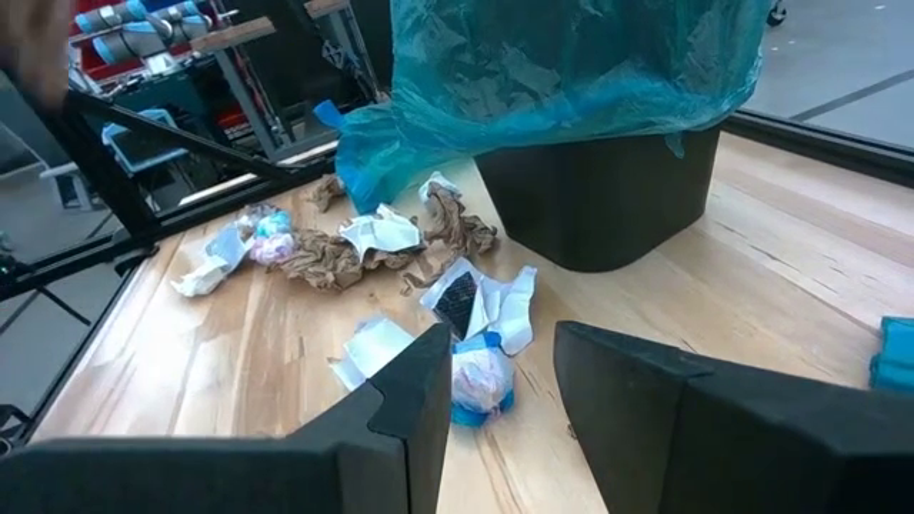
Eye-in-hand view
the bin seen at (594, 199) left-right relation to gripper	right
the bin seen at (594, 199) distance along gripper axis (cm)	21.4
